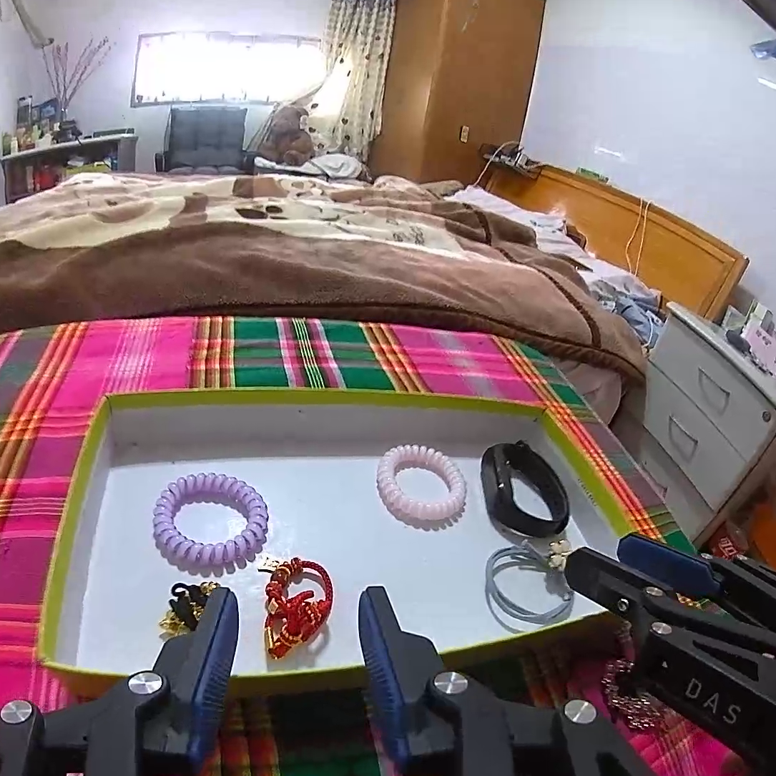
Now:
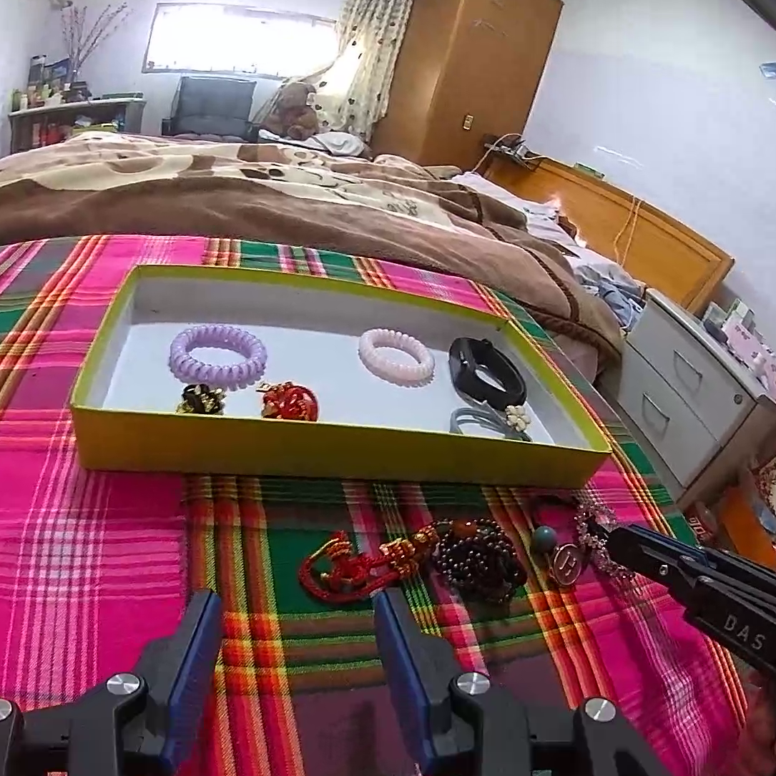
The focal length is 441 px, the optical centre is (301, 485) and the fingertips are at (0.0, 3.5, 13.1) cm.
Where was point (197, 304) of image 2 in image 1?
[184, 434]
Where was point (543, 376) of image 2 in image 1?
[582, 474]
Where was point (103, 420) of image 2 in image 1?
[77, 676]
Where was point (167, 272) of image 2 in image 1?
[146, 401]
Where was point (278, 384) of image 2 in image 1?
[283, 562]
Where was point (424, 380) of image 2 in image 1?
[455, 515]
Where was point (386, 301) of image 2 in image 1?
[408, 408]
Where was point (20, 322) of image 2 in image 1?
out of view
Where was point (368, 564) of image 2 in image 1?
out of view
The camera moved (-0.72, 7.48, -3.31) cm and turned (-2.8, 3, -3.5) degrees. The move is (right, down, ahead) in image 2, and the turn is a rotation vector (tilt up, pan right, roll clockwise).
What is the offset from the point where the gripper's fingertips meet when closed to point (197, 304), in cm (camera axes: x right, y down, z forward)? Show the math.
Same point in image 1: (184, 434)
Lens distortion: too large to triangulate
Depth by eye ≈ 26.3 cm
Right of the camera ≈ -6.8 cm
Down from the camera ≈ -11.8 cm
From the fingertips = (right, down, depth) - fingertips = (-6.8, -11.8, 26.3) - (0.0, 3.5, 13.1) = (-6.8, -15.3, 13.2) cm
Is that point where the fingertips would close? no
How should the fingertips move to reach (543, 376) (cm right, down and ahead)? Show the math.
Same point in image 1: (582, 474)
Lens distortion: too large to triangulate
Depth by eye ≈ 27.0 cm
Right of the camera ≈ 17.1 cm
Down from the camera ≈ -7.7 cm
From the fingertips = (right, down, depth) - fingertips = (17.1, -7.7, 27.0) - (0.0, 3.5, 13.1) = (17.1, -11.2, 13.9) cm
Is that point where the fingertips would close? no
